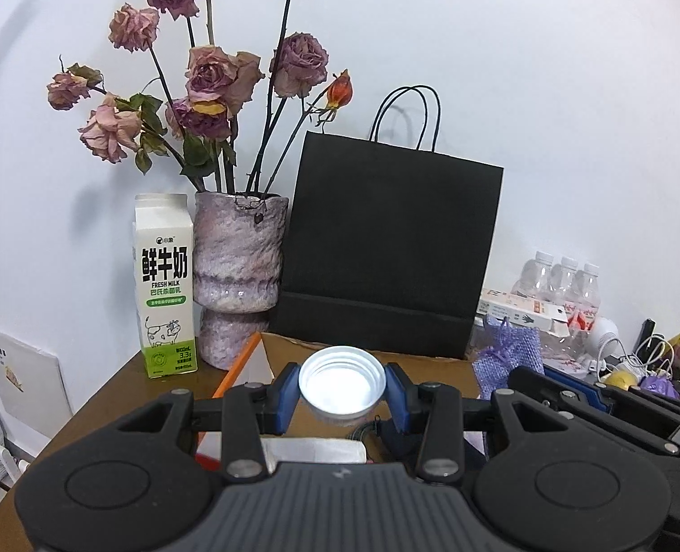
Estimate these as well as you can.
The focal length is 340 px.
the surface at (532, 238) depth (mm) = 508
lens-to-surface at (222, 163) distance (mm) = 386
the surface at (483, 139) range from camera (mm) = 470
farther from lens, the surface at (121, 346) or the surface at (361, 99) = surface at (121, 346)
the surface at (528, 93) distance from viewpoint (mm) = 445
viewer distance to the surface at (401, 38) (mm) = 432
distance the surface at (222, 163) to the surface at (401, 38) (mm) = 345
